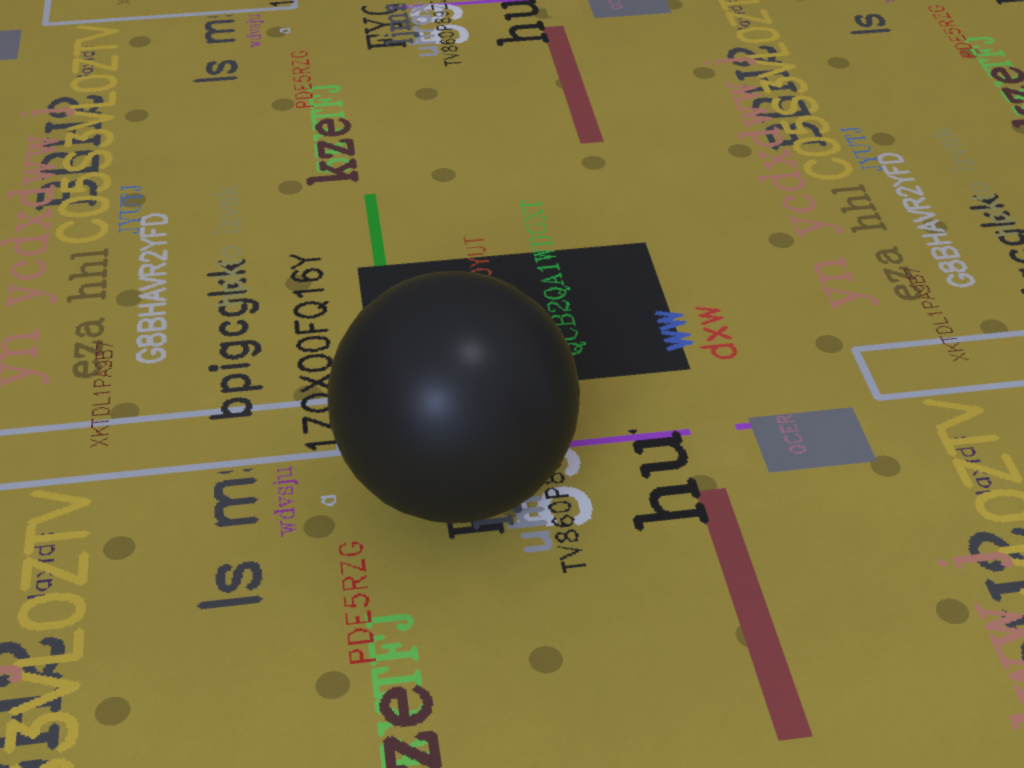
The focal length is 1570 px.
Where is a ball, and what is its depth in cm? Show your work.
Position in the image: (453, 397)
Opposite edges: (328, 397), (579, 397)
Span in the image = 579 - 328 = 251 px
True span ≈ 4.1 cm
Distance from the camera = focal length × true span / span in the image = 1570 × 4.1 / 251 = 25.6 cm
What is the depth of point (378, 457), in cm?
25.3
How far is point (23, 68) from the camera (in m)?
0.386
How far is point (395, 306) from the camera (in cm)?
25.5
